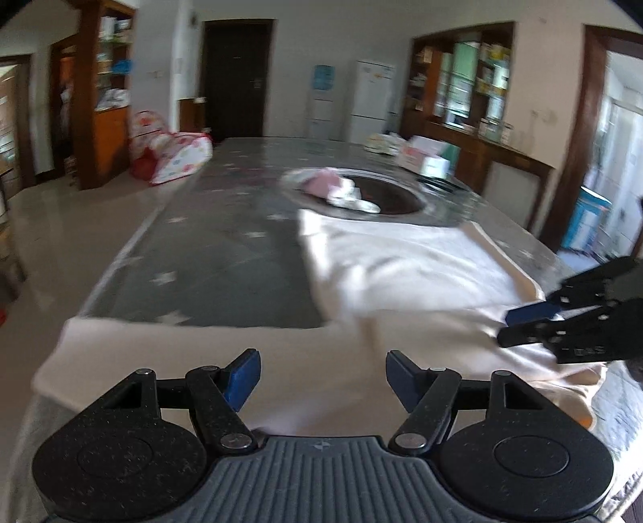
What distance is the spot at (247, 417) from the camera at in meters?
0.17 metres
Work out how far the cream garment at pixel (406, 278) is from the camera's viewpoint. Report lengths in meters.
0.30 metres
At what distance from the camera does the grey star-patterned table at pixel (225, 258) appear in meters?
0.31 metres
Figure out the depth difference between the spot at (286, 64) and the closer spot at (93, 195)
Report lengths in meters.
1.20 metres
